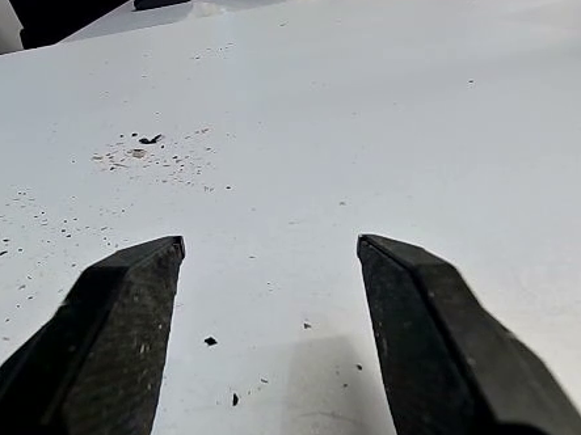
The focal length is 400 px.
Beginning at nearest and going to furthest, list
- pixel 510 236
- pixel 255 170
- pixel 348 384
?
1. pixel 348 384
2. pixel 510 236
3. pixel 255 170

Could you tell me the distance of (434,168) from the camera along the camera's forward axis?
17.4 centimetres

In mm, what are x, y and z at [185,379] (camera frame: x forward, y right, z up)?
(102, -28, -43)

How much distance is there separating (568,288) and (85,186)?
0.656ft

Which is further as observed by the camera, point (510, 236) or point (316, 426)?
point (510, 236)

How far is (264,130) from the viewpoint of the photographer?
22.6 cm

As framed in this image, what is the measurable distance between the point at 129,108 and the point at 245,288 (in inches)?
8.51

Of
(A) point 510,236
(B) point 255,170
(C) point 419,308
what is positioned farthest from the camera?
(B) point 255,170

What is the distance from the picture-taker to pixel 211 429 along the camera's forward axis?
9.0 centimetres

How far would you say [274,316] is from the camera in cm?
11.7

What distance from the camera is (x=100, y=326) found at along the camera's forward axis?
60mm

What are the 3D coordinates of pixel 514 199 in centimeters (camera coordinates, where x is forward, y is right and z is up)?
(15.0, 8.0, 0.6)

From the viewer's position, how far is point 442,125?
0.671 feet

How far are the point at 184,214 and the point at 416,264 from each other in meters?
0.113

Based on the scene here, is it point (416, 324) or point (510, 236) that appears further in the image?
point (510, 236)

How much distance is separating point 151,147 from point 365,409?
0.609ft

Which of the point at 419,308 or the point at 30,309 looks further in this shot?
the point at 30,309

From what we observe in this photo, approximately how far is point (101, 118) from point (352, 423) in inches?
10.33

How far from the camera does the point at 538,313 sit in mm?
110

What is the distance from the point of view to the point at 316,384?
0.099 m

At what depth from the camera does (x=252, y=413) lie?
93 millimetres

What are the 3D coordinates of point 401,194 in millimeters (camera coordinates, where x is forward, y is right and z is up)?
(162, 44, 9)
